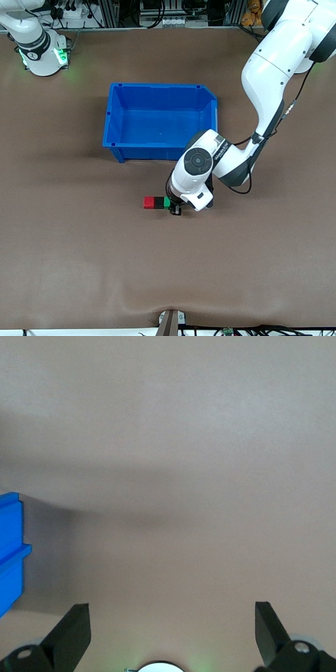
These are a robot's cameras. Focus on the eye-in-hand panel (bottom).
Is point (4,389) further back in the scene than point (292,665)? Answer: yes
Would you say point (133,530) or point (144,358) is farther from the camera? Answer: It would be point (133,530).
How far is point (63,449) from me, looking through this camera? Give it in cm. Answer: Roughly 58.9 cm.
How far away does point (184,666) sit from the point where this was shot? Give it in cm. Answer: 69.4 cm, roughly.
